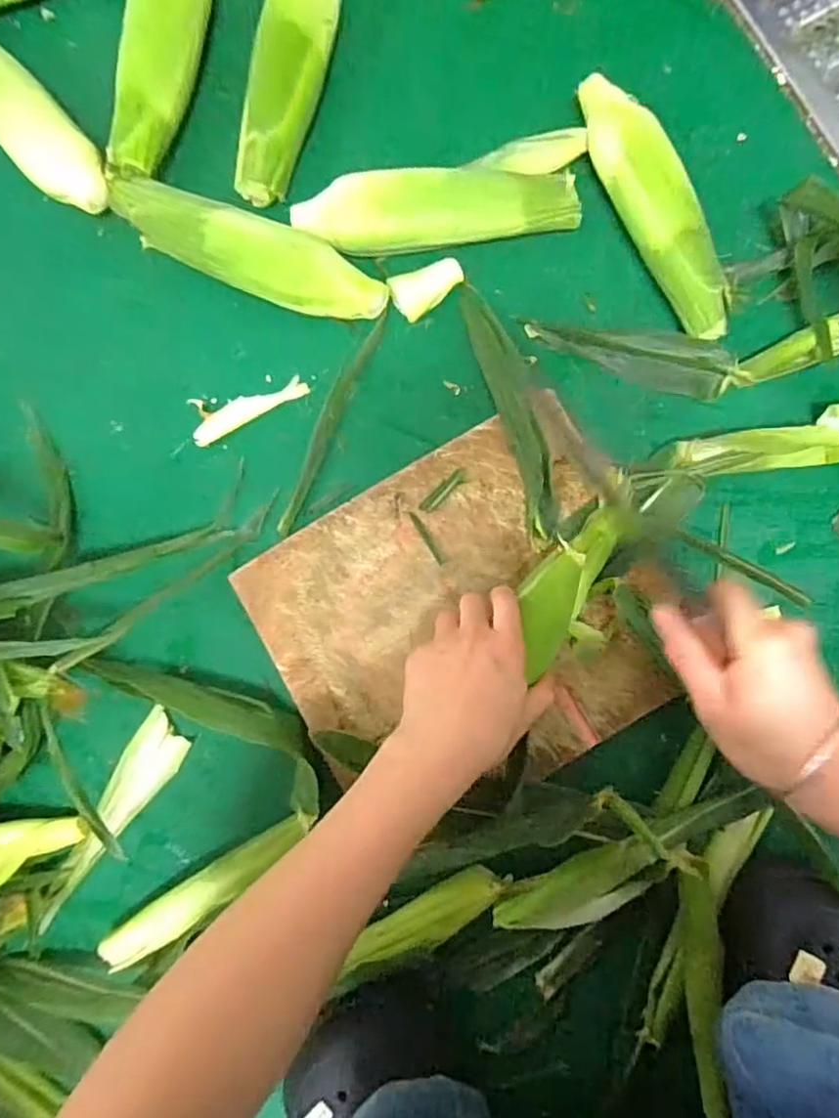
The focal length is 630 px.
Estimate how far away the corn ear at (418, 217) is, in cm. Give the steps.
Opposite edges: (289, 219), (578, 197)
Physical size ≈ 23.7 cm
Size in pixels = √((578 - 289)² + (219 - 197)²) = 290 px
Distance from the camera = focal length × physical size / size in pixels = 630 × 23.7 / 290 = 51.5 cm
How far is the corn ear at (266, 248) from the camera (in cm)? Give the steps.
Opposite edges: (109, 195), (386, 308)
Physical size ≈ 23.9 cm
Size in pixels = √((386 - 109)² + (308 - 195)²) = 299 px
Distance from the camera = focal length × physical size / size in pixels = 630 × 23.9 / 299 = 50.4 cm
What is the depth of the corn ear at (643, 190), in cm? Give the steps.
Opposite edges: (589, 74), (726, 333)
Physical size ≈ 23.6 cm
Size in pixels = √((726 - 589)² + (333 - 74)²) = 293 px
Distance from the camera = focal length × physical size / size in pixels = 630 × 23.6 / 293 = 50.7 cm
